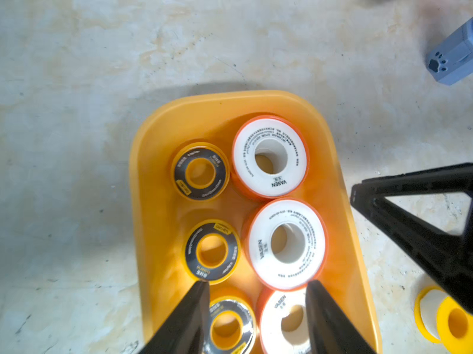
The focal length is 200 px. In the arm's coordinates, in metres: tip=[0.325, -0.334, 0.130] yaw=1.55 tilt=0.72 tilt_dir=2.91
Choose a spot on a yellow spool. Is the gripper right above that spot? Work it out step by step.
Yellow spool: pixel (458, 326)
Going straight down, the gripper lands at: (246, 264)
Offset right in the picture ≈ 0.234 m
Offset up in the picture ≈ -0.070 m
Picture right, in the arm's axes = (cos(yaw), sin(yaw)) = (cos(1.55), sin(1.55)) = (0.021, 1.000)
Picture up, in the arm's axes = (-sin(yaw), cos(yaw)) = (-1.000, 0.021)
Move = offset right · picture right + offset up · picture up = 0.234 · (0.021, 1.000) + (-0.070) · (-1.000, 0.021) = (0.075, 0.233) m
Goal = tip + move = (0.325, -0.334) + (0.075, 0.233) = (0.400, -0.101) m
Length of the move = √(0.075² + 0.233²) = 0.245 m
Lined up (within 0.02 m)? 0.245 ≥ 0.02, so no
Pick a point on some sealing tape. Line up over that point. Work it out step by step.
Sealing tape: pixel (268, 145)
Going straight down, the gripper lands at: (246, 264)
Offset right in the picture ≈ 0.019 m
Offset up in the picture ≈ 0.096 m
Picture right, in the arm's axes = (cos(yaw), sin(yaw)) = (cos(1.55), sin(1.55)) = (0.021, 1.000)
Picture up, in the arm's axes = (-sin(yaw), cos(yaw)) = (-1.000, 0.021)
Move = offset right · picture right + offset up · picture up = 0.019 · (0.021, 1.000) + 0.096 · (-1.000, 0.021) = (-0.096, 0.021) m
Goal = tip + move = (0.325, -0.334) + (-0.096, 0.021) = (0.229, -0.313) m
Length of the move = √((-0.096)² + 0.021²) = 0.098 m
Lined up to begin with (within 0.02 m)? 0.098 ≥ 0.02, so no
